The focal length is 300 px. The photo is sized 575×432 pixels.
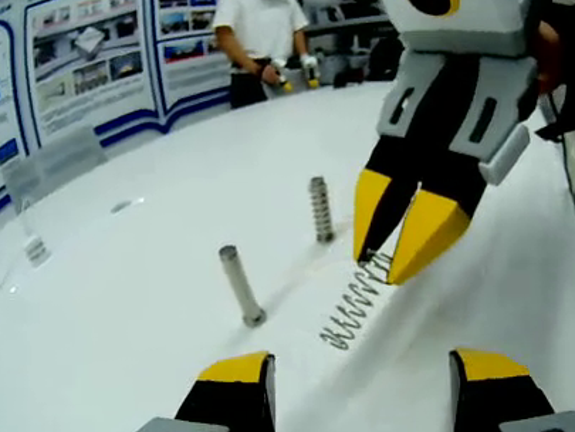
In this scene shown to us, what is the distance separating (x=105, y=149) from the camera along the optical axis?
73.89 inches

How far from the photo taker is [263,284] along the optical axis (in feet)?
0.77

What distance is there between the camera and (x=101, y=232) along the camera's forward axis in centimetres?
38.8

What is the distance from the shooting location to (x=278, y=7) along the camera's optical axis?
1.35m

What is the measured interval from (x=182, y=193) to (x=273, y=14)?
135.3 cm

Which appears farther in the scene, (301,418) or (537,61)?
(301,418)

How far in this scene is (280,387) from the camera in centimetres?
15.1

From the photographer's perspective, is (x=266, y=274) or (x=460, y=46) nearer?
(x=460, y=46)

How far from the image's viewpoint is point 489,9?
0.08 m

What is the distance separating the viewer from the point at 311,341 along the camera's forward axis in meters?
0.18

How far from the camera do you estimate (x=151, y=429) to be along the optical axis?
0.187 ft

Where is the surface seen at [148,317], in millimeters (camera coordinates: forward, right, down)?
(221, -119, 81)

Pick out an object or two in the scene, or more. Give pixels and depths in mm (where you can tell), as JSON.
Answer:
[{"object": "bare pin", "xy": [237, 286], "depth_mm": 181}, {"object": "sprung pin", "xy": [322, 211], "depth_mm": 251}, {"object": "person", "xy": [263, 20], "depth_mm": 1331}, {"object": "spring", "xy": [354, 306]}]

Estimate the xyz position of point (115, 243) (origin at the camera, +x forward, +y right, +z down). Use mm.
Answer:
(349, -229, 35)

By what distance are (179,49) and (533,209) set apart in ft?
8.38

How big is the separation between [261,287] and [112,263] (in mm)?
200

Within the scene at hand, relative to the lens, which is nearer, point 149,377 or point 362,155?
point 149,377

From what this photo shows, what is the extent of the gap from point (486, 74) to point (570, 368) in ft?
0.57
